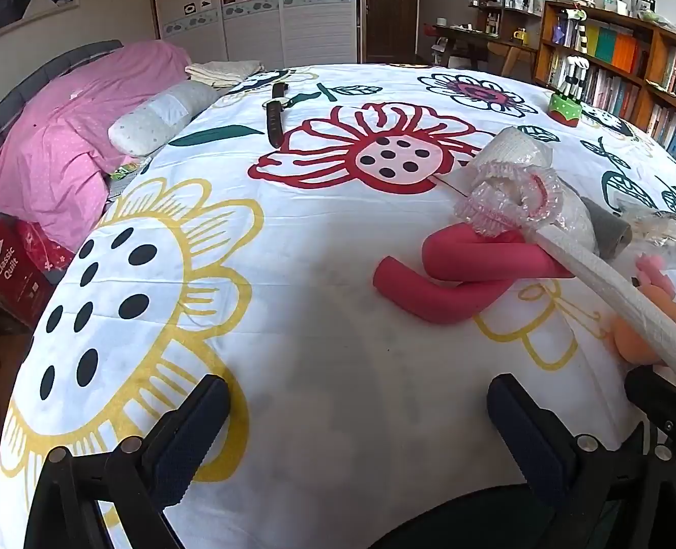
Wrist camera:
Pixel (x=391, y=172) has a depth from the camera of 19.7cm.
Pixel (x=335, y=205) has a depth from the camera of 17.7cm.
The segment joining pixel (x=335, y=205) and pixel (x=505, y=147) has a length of 10.2cm.
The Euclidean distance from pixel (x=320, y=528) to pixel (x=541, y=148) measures 20.2cm.
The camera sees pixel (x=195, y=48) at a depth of 258.7cm.
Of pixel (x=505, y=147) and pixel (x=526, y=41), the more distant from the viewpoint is pixel (x=526, y=41).
